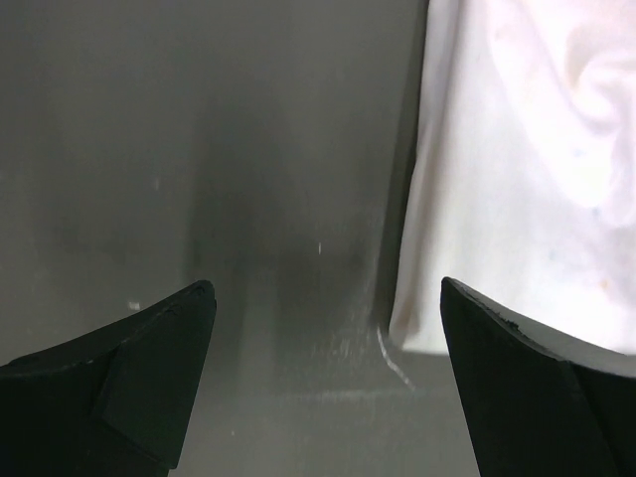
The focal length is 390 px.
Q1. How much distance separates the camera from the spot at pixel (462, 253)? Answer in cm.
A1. That's 18 centimetres.

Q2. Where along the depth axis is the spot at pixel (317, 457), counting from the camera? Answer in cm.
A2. 18 centimetres.

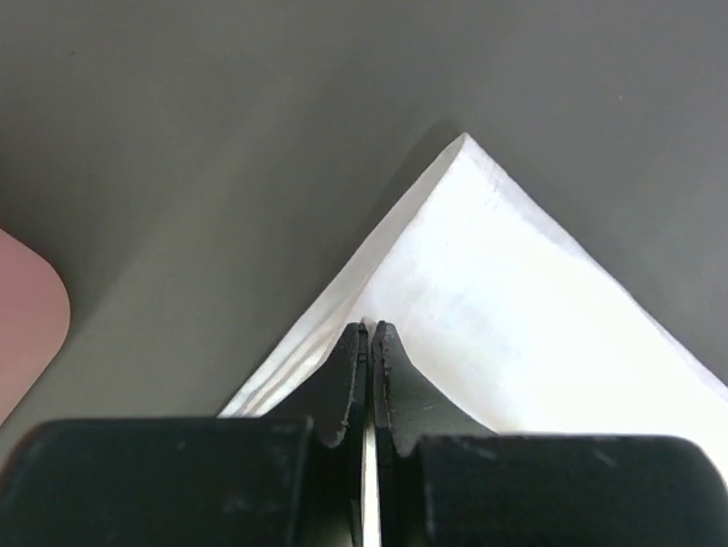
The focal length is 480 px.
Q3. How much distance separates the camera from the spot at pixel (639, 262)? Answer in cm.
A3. That's 20 centimetres.

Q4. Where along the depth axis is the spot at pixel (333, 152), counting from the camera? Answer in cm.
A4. 18 centimetres.

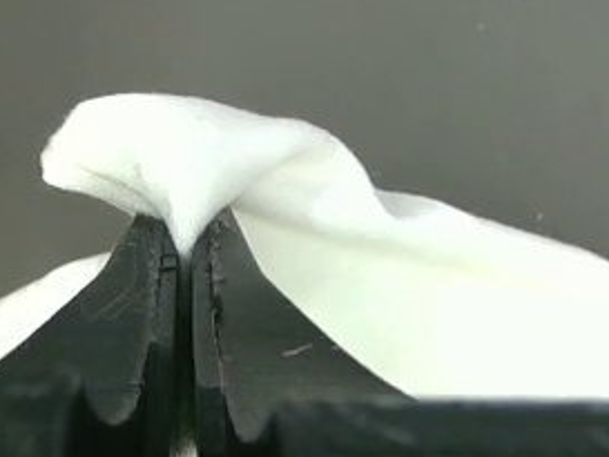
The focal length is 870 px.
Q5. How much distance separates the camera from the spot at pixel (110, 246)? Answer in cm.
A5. That's 29 centimetres.

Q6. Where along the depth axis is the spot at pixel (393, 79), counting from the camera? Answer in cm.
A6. 32 centimetres.

